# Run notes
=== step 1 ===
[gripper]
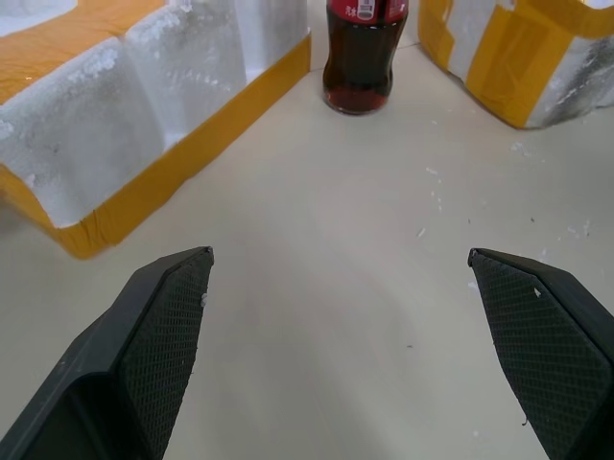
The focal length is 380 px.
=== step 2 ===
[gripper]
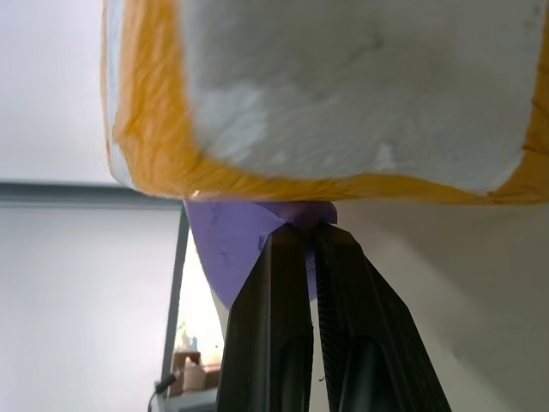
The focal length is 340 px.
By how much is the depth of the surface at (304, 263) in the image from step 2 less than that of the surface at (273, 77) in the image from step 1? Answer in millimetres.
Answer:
212 mm
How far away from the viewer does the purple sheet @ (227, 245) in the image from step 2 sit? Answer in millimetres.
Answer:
~127 mm
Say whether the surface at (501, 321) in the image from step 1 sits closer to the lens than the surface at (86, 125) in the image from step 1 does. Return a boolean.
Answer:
true
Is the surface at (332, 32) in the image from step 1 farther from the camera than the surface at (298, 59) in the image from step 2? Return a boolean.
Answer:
true
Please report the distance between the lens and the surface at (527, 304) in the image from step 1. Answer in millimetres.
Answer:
~77 mm
